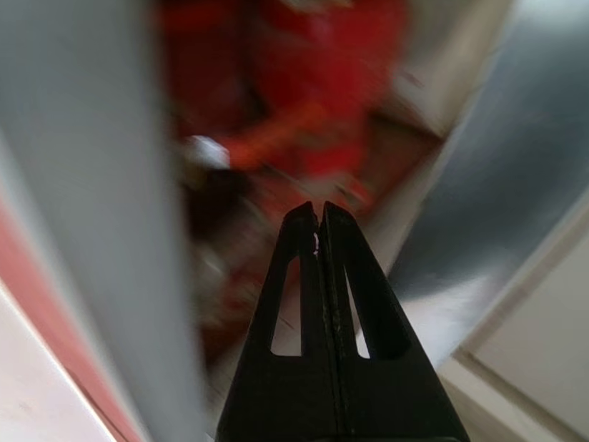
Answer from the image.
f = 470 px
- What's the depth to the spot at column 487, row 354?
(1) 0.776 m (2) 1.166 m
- 2
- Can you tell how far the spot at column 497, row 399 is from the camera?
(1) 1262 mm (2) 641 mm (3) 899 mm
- 1
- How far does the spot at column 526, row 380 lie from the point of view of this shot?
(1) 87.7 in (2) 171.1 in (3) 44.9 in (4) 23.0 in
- 3
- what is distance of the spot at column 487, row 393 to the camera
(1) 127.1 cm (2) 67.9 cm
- 1
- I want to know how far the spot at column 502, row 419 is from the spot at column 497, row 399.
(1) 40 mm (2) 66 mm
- 2
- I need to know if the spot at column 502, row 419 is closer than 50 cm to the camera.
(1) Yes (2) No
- 2
